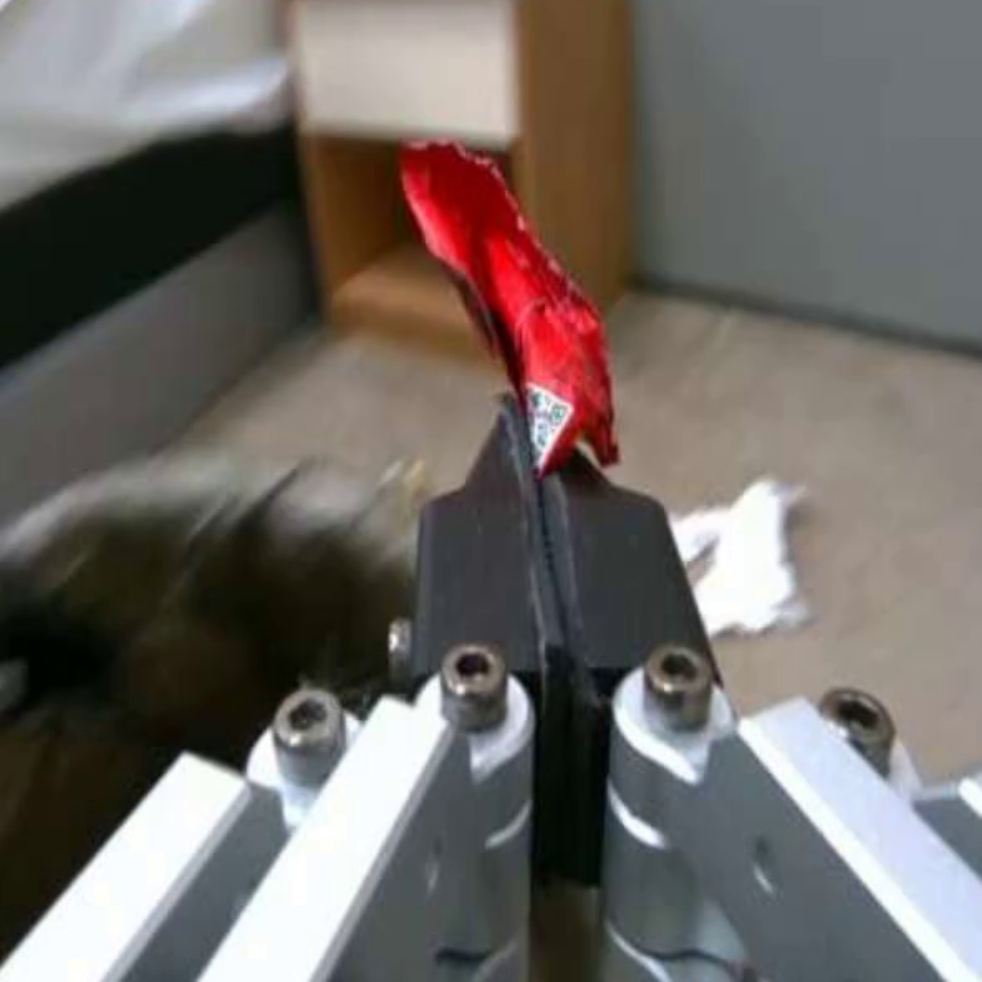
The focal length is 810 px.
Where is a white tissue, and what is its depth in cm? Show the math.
Location: (749, 596)
Endpoints: (736, 499), (745, 633)
Apparent size = sqrt((745 - 736)^2 + (633 - 499)^2) = 134 px
Actual size: about 14.2 cm
Depth = focal length * actual size / apparent size = 810 * 14.2 / 134 = 85.8 cm
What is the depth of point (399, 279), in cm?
131.3
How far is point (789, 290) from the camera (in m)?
1.172
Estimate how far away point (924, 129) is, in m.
0.990
